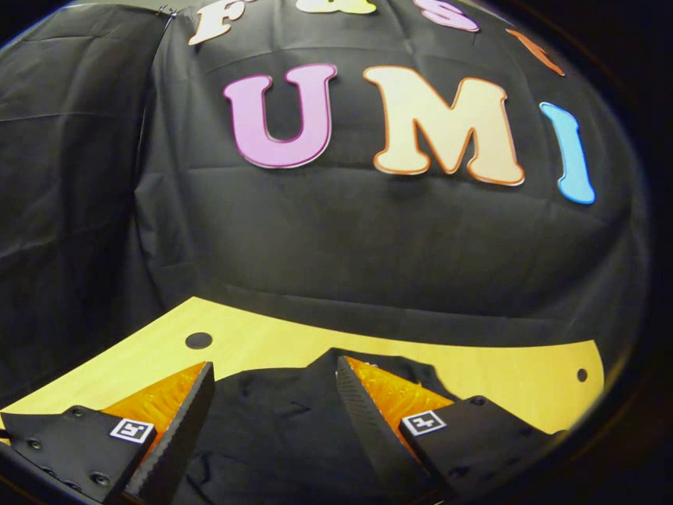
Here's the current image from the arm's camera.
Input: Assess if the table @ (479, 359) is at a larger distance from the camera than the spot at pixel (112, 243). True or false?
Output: false
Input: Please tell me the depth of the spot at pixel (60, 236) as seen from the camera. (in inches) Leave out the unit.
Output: 16.5
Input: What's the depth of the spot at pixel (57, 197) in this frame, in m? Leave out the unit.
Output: 0.392
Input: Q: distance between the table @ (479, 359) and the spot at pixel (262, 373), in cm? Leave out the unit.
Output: 34.3
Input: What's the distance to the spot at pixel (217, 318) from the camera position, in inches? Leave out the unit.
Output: 17.2
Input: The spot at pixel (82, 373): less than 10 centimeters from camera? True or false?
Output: false
